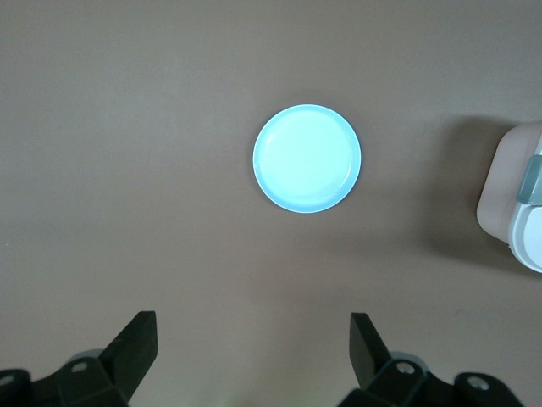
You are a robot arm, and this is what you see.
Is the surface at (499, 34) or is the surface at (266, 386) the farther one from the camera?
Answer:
the surface at (266, 386)
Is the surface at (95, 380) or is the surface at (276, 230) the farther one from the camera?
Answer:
the surface at (276, 230)
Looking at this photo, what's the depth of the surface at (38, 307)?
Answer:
~659 millimetres
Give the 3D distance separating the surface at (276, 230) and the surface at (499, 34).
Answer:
~497 millimetres
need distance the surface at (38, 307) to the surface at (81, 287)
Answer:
~105 millimetres
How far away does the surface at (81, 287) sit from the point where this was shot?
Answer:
~648 millimetres
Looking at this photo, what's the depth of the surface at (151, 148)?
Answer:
~595 millimetres
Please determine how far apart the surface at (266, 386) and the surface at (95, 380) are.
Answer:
~652 millimetres
